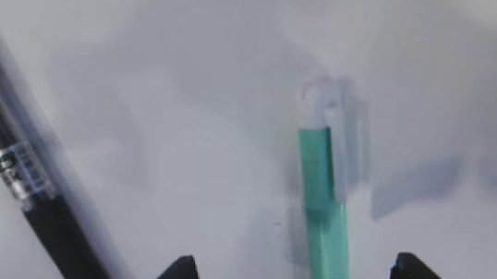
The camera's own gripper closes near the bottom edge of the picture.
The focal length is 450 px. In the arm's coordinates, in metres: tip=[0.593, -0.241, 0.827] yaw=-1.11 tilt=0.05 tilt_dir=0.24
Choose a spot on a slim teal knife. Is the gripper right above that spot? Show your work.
Slim teal knife: pixel (328, 247)
Where the gripper would land: (290, 212)
Error right in the picture: about 0.012 m
Error up in the picture: about -0.007 m
Picture right, in the arm's axes = (cos(yaw), sin(yaw)) = (cos(-1.11), sin(-1.11)) = (0.445, -0.896)
Picture up, in the arm's axes = (-sin(yaw), cos(yaw)) = (0.896, 0.445)
Move = error right * picture right + error up * picture up = 0.012 * (0.445, -0.896) + (-0.007) * (0.896, 0.445) = (-0.001, -0.014) m
Target = tip + move = (0.593, -0.241) + (-0.001, -0.014) = (0.592, -0.255) m
Length of the move = sqrt((-0.001)^2 + (-0.014)^2) = 0.014 m
Lined up (within 0.02 m)? 0.014 < 0.02, so yes
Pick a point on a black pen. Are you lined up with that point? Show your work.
Black pen: pixel (51, 236)
Where the gripper would land: (290, 212)
Error right in the picture: about -0.074 m
Error up in the picture: about -0.003 m
Picture right, in the arm's axes = (cos(yaw), sin(yaw)) = (cos(-1.11), sin(-1.11)) = (0.445, -0.896)
Picture up, in the arm's axes = (-sin(yaw), cos(yaw)) = (0.896, 0.445)
Move = error right * picture right + error up * picture up = -0.074 * (0.445, -0.896) + (-0.003) * (0.896, 0.445) = (-0.036, 0.065) m
Target = tip + move = (0.593, -0.241) + (-0.036, 0.065) = (0.557, -0.176) m
Length of the move = sqrt((-0.036)^2 + 0.065^2) = 0.074 m
Lined up (within 0.02 m)? 0.074 >= 0.02, so no
